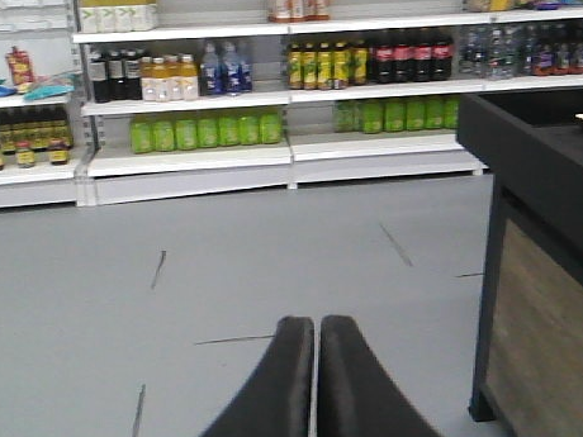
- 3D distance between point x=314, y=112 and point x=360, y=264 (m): 1.22
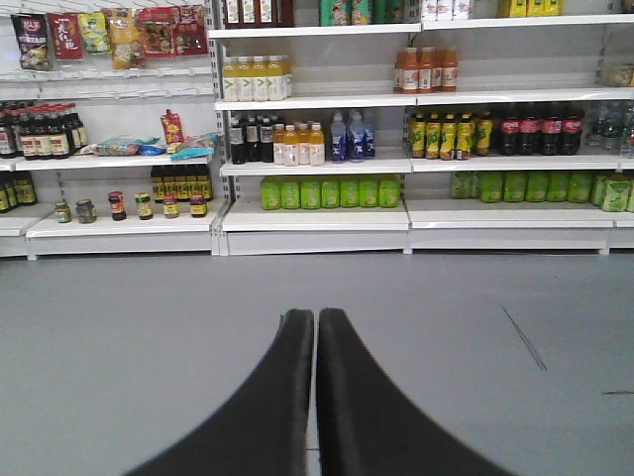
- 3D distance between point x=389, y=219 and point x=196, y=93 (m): 1.16
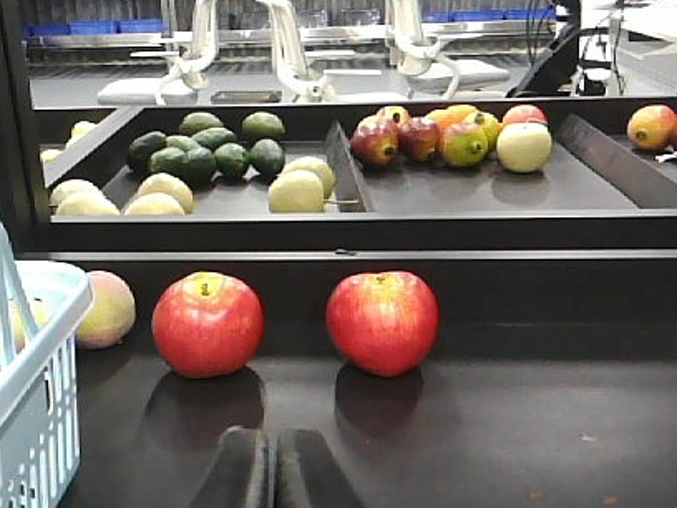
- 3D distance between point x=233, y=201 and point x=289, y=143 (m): 0.40
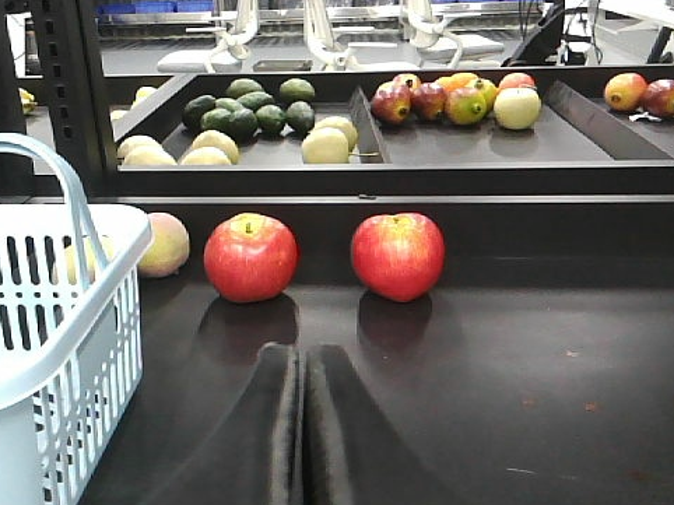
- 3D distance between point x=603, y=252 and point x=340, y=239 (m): 0.30
